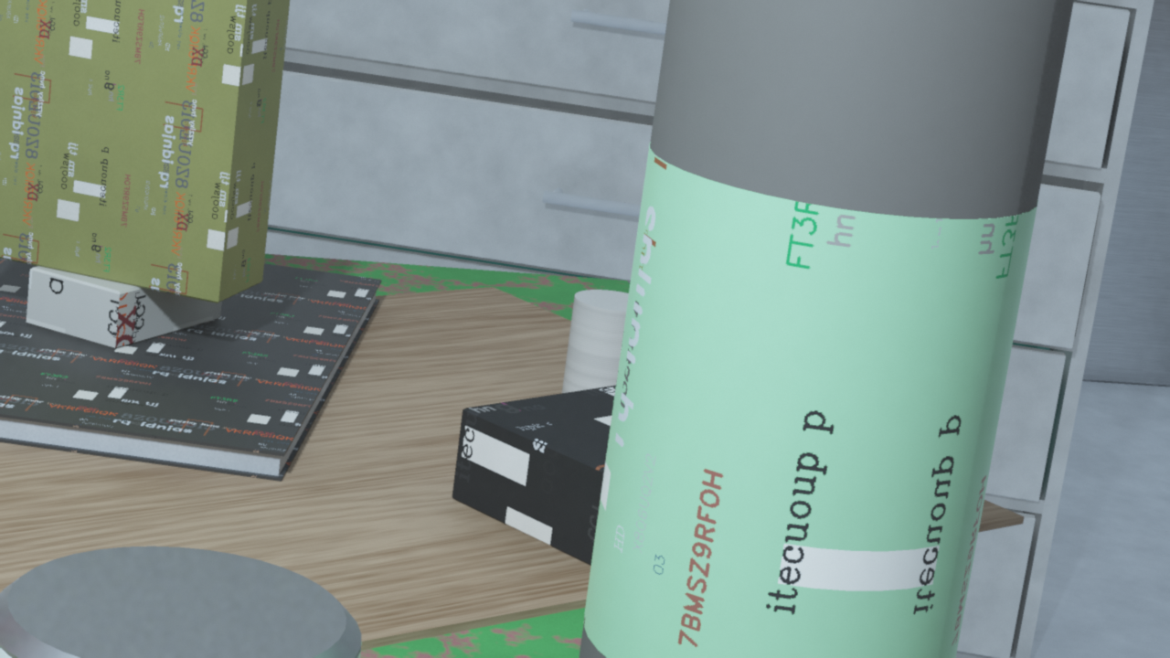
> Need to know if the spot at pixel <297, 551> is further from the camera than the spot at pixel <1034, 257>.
No
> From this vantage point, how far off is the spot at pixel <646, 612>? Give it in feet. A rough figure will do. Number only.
2
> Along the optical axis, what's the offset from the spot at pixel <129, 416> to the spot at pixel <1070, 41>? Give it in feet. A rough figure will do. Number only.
5
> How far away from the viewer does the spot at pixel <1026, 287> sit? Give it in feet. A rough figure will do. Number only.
7
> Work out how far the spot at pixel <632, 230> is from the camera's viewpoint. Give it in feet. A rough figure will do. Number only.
7
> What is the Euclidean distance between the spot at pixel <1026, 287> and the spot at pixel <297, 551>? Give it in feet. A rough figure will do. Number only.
5
